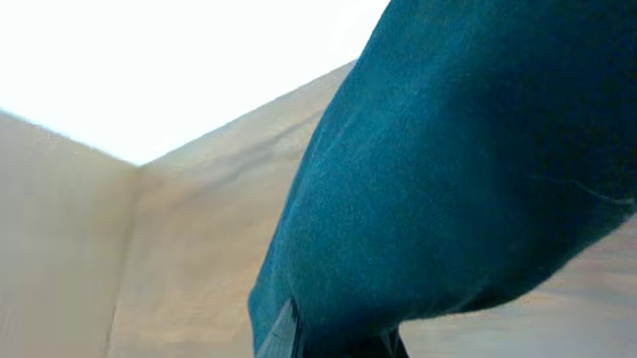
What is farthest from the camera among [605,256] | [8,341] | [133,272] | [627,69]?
[133,272]

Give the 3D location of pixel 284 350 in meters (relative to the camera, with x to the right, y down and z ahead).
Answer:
(-0.006, 0.030, 0.064)

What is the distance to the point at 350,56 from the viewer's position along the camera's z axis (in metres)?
0.518

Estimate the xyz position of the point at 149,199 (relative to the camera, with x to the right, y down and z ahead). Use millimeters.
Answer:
(-319, 39, 693)

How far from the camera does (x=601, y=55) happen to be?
2.62 inches

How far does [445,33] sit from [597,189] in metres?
0.046

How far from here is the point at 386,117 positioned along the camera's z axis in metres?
0.085

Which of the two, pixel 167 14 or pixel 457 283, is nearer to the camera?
pixel 457 283

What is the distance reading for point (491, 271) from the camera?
8.0cm

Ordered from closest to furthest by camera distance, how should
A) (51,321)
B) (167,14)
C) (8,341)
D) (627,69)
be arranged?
(627,69)
(167,14)
(8,341)
(51,321)

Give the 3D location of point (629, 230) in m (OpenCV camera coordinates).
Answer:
(0.243, 0.040, 0.287)

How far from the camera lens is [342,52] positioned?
0.512 meters

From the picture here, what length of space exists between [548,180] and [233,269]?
47.8 centimetres

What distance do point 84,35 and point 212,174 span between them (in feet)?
0.846

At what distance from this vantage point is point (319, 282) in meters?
0.078

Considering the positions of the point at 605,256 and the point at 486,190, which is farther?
the point at 605,256

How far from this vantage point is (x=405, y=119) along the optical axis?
8.1 centimetres

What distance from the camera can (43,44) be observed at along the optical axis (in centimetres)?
47.7

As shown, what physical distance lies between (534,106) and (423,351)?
1.054 feet

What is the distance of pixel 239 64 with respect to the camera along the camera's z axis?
522mm

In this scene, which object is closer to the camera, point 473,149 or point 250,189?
point 473,149

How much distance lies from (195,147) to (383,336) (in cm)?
64.9

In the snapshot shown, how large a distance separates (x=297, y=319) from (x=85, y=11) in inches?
19.83
